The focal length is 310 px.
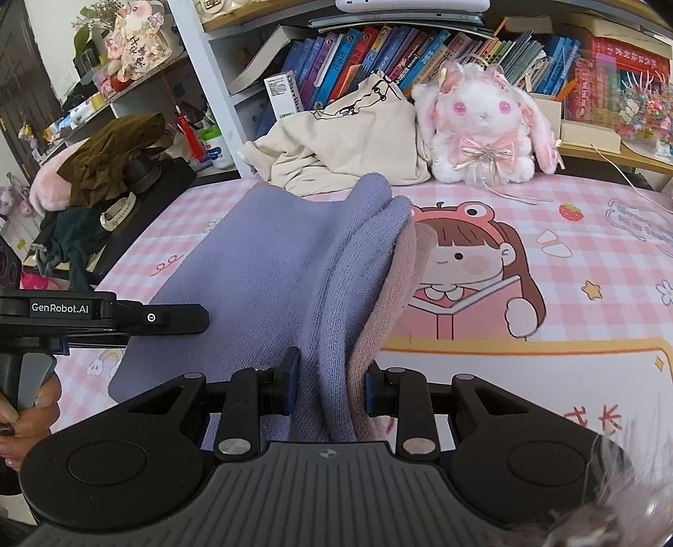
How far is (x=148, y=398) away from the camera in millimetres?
70

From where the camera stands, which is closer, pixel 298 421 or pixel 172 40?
pixel 298 421

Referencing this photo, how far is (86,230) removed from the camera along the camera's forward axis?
0.537 meters

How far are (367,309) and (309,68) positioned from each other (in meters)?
0.534

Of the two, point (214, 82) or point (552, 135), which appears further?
point (214, 82)

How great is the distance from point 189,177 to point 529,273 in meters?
0.717

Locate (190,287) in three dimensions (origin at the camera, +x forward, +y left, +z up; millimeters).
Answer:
(183, 84, -5)

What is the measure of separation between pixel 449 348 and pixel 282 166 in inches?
15.41

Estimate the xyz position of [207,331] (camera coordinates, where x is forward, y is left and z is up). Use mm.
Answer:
(158, 63, -28)

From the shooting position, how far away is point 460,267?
11.89 inches

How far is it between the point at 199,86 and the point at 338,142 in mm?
628

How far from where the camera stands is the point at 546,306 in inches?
9.46

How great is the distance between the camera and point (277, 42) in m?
0.425

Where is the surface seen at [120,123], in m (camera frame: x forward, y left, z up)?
(0.549, 0.477, 0.366)

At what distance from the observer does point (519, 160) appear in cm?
34.9

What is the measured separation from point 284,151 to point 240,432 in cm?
50.3

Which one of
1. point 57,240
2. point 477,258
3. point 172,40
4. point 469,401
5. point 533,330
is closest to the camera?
point 469,401

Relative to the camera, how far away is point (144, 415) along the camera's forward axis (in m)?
0.059

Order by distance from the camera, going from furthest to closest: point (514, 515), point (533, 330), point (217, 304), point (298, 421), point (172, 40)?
point (172, 40), point (533, 330), point (217, 304), point (298, 421), point (514, 515)

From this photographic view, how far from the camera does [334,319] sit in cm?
12.1

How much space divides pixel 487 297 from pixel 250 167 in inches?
19.23

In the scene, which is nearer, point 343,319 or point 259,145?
point 343,319

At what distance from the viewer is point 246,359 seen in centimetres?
14.1
